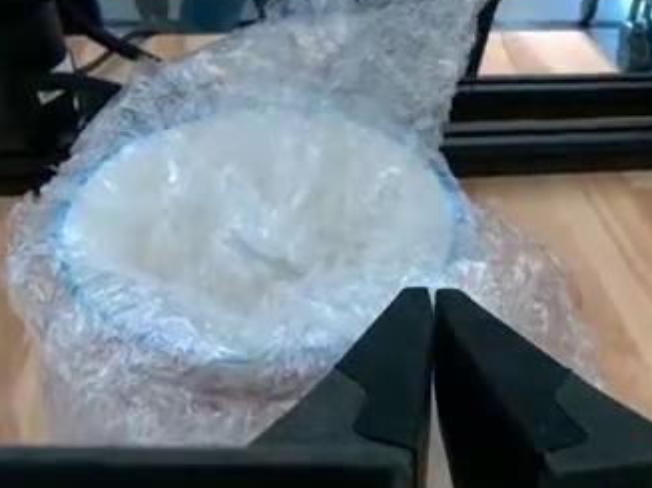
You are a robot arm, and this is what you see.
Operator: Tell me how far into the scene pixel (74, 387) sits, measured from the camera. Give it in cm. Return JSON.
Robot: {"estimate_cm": 12.0}
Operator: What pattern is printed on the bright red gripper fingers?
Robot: The gripper fingers are black, not bright red, and no printed pattern is visible on them.
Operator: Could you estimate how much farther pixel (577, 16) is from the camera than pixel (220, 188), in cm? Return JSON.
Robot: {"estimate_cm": 219.8}
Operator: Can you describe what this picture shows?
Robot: A black two-fingered gripper points toward a round, whitish object with a blue rim, covered in crinkled clear plastic on a light wood-grain surface.
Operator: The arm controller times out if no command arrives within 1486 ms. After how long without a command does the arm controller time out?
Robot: The arm controller times out after 1486 ms without a command.
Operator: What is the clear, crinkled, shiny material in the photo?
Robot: Clear plastic wrap
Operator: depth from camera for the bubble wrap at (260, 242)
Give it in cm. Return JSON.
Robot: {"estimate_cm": 13.6}
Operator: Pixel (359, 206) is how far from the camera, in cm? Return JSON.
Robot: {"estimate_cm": 13.9}
